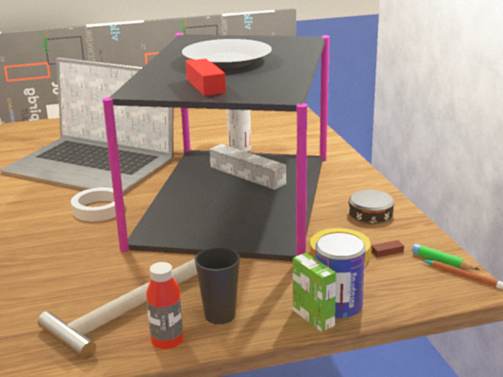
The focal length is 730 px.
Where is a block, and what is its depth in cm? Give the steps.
Position in the image: (387, 248)
Opposite edges: (371, 251), (403, 245)
Apparent span = sqrt((403 - 371)**2 + (251 - 245)**2) = 33 px
Physical span ~ 5.7 cm
Distance = focal length * physical span / apparent span = 730 * 5.7 / 33 = 126.1 cm
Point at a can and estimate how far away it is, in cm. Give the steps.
Position in the image: (371, 206)
Opposite edges: (348, 207), (393, 207)
Apparent span = 393 - 348 = 45 px
Physical span ~ 8.3 cm
Distance = focal length * physical span / apparent span = 730 * 8.3 / 45 = 134.6 cm
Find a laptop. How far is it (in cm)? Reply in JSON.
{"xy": [88, 137], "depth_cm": 173.6}
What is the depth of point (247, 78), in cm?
125.6
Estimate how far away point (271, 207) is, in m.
1.41
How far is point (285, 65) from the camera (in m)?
1.33
